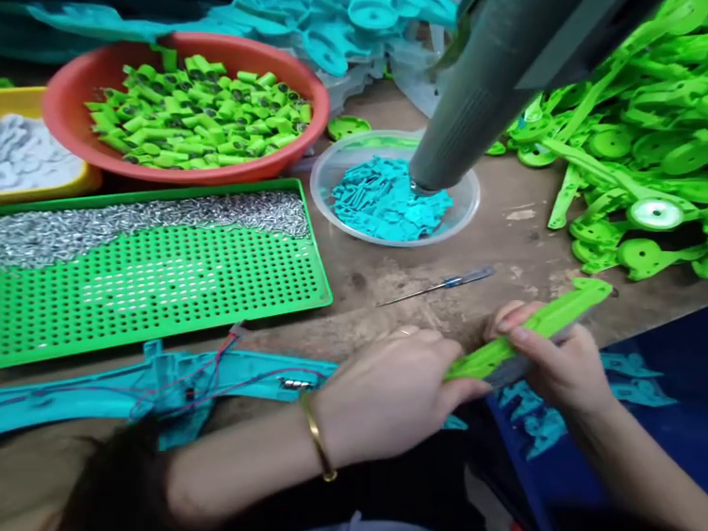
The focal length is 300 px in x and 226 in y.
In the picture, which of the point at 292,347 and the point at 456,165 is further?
the point at 292,347

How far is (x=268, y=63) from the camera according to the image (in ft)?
0.899

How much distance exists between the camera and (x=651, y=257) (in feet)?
0.944

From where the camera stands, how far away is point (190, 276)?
0.893ft

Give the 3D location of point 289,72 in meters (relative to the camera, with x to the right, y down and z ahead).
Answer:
(-0.058, -0.229, 0.267)

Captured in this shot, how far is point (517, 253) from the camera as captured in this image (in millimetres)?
301

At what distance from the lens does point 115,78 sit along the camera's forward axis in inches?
10.48

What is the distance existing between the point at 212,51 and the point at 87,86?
0.106 m

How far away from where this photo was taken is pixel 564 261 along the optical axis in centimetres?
30.1

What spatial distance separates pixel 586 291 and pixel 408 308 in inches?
5.62

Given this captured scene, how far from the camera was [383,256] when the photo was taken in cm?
29.2

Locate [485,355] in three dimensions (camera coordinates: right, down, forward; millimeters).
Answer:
(96, 86, 218)

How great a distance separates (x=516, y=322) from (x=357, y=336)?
5.20 inches

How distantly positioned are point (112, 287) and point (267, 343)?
13.3 centimetres

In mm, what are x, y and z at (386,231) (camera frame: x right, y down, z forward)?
(31, -42, 277)

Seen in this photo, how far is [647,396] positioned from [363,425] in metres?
0.960

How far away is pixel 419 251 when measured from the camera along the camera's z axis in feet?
0.967

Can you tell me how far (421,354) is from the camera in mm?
195

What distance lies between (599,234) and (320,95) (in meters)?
0.329
